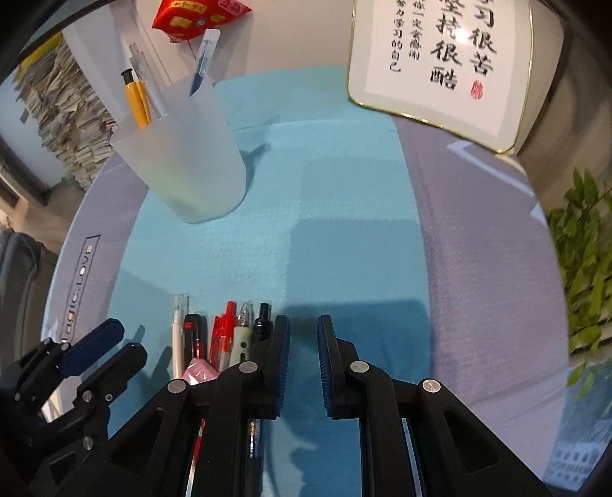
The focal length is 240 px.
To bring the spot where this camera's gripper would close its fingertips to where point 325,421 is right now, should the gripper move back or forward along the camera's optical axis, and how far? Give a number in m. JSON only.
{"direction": "back", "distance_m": 0.021}

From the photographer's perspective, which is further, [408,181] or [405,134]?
[405,134]

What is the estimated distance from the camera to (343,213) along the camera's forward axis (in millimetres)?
159

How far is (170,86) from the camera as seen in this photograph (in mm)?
112

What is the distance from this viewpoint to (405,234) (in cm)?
14.7

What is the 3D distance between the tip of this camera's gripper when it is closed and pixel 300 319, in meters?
0.007

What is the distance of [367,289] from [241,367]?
0.286ft

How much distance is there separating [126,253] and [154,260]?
4.5cm

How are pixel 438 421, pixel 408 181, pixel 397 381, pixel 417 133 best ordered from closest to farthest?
pixel 438 421 → pixel 397 381 → pixel 408 181 → pixel 417 133

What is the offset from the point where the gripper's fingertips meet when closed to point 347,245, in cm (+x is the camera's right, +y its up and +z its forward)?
(2.7, 4.7, 2.0)

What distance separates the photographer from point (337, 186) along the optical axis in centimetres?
16.9

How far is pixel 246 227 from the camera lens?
0.542ft

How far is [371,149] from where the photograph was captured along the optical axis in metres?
0.182

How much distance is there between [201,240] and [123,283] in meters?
0.089

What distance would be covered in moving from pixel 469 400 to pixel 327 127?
249mm

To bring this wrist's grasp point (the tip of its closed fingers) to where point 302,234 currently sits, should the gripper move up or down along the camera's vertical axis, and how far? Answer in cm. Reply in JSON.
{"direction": "up", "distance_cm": 5.4}

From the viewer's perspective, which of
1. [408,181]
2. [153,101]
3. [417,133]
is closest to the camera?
[153,101]

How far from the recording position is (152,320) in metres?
0.145

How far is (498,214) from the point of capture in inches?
5.61

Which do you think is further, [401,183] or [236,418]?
[401,183]

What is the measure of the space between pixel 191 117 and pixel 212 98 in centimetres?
2.3

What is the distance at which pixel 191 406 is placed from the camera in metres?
0.062

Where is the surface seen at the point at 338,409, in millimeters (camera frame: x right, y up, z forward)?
(12, -50, 68)

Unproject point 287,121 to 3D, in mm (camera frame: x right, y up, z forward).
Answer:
(-17, 144, 213)

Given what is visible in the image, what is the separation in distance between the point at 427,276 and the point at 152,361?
0.644 ft

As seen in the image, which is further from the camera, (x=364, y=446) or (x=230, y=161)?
(x=230, y=161)

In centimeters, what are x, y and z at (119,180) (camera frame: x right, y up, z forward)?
(-24.3, 10.7, 22.6)
